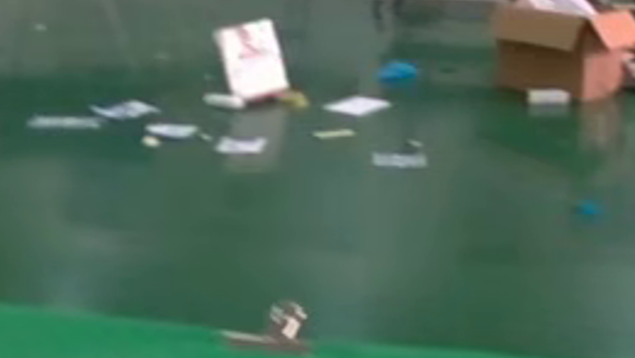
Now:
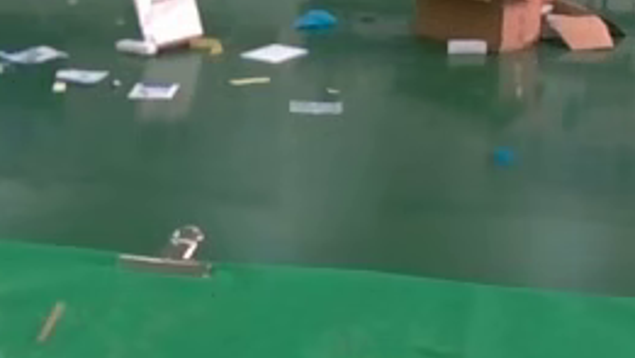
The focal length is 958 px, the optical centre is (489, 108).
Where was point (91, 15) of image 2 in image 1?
[180, 70]
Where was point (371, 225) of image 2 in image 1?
[455, 280]
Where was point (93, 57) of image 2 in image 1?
[182, 111]
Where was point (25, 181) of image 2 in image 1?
[118, 235]
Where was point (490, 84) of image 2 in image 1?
[571, 133]
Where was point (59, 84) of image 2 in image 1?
[150, 138]
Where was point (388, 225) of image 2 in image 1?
[472, 280]
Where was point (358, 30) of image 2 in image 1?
[439, 81]
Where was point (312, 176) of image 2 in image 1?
[396, 230]
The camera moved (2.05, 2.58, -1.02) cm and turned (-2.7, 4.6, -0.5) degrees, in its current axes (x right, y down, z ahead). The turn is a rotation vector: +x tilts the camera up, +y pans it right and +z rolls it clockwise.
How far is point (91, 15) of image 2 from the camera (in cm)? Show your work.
In image 1: (180, 70)
Lens distortion: small
With the camera's turn undone = (180, 70) rotated by (2.7, -4.6, 0.5) degrees = (92, 20)
Parallax in y = 20 - 15 = 5 px, too small to triangulate
Estimated depth ≈ 451.2 cm
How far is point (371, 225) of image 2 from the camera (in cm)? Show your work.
In image 1: (455, 280)
Lens distortion: small
With the camera's turn undone = (455, 280) rotated by (2.7, -4.6, 0.5) degrees = (377, 234)
Parallax in y = 234 - 225 = 9 px, too small to triangulate
Estimated depth ≈ 267.9 cm
